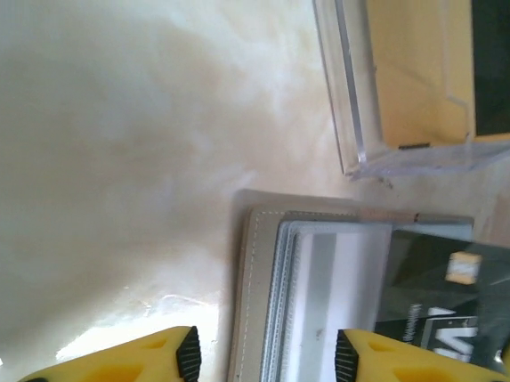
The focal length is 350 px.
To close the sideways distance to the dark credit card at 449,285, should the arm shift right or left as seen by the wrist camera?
Right

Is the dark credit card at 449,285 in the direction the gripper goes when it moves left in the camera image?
No

